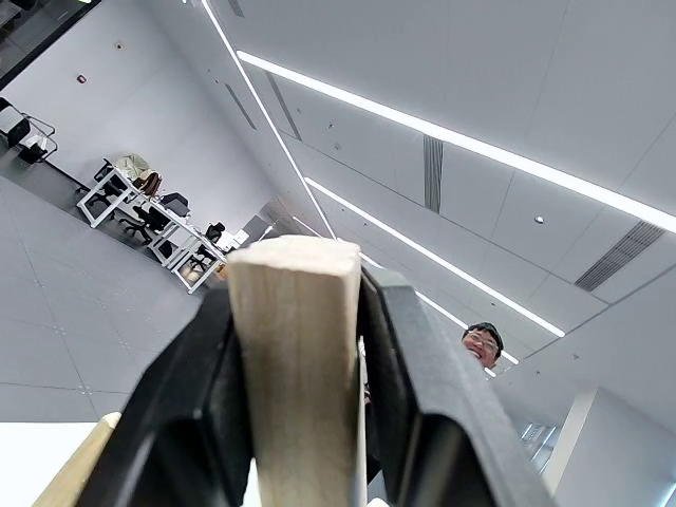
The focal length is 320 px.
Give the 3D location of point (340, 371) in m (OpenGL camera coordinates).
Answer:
(0.001, -0.022, -0.068)

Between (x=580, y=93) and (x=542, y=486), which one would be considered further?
(x=580, y=93)

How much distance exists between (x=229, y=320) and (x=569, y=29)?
6.733 feet

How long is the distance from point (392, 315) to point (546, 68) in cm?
212.5

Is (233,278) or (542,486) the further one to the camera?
(233,278)

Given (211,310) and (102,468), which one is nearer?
(102,468)

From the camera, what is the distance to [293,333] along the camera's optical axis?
2.54 inches

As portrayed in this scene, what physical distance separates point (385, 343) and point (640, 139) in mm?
2193

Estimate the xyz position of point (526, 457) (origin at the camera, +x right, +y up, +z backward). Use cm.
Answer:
(2.6, -2.6, -4.4)

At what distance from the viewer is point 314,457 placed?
75 mm

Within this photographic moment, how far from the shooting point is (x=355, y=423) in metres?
0.074

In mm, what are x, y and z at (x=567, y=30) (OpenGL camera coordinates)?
(1065, 1069, -1439)

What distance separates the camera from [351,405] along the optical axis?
0.235 ft

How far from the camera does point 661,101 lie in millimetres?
1384

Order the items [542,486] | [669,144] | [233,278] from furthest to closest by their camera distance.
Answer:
[669,144]
[233,278]
[542,486]

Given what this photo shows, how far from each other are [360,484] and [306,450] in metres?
0.021

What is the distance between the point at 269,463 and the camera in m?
0.076

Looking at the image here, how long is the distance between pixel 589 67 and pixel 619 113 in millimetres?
271

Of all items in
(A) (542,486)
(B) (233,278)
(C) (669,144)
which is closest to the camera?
(A) (542,486)

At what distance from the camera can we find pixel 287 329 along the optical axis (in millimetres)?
64

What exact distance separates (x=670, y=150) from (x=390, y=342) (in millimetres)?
2212

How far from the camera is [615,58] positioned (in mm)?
1393

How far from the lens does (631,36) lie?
1.298 m
